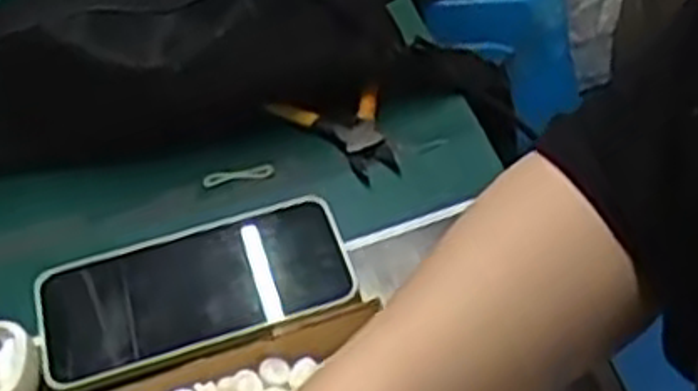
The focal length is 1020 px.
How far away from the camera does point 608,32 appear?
58.19 inches

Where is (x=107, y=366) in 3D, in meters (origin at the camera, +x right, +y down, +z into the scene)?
(-0.118, 0.084, 0.513)

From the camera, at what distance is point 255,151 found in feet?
2.001

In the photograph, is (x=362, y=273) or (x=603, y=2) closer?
(x=362, y=273)

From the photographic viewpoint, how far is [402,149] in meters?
0.596

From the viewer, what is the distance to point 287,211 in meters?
0.569

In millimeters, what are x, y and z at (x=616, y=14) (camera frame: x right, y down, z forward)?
(392, -266, 1455)

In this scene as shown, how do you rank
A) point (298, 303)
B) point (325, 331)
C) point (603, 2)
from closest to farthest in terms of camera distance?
point (325, 331)
point (298, 303)
point (603, 2)

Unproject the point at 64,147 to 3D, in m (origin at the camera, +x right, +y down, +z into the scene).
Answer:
(-0.165, -0.028, 0.603)

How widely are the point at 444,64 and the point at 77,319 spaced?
0.263m

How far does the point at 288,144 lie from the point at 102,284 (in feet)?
0.446

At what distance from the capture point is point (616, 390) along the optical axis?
48.1 centimetres

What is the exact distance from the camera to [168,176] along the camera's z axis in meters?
0.605

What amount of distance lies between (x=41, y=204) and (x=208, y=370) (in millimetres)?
202

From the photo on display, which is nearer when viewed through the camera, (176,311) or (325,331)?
(325,331)

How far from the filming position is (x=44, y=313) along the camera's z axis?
1.774ft

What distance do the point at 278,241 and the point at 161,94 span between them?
0.364 feet

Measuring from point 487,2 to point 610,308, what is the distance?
695 mm

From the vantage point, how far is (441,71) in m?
0.629

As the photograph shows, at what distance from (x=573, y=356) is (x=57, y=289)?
278 millimetres

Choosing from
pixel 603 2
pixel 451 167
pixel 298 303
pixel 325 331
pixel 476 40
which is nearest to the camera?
pixel 325 331

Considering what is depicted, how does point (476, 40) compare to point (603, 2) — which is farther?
point (603, 2)

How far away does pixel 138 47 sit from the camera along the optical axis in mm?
572
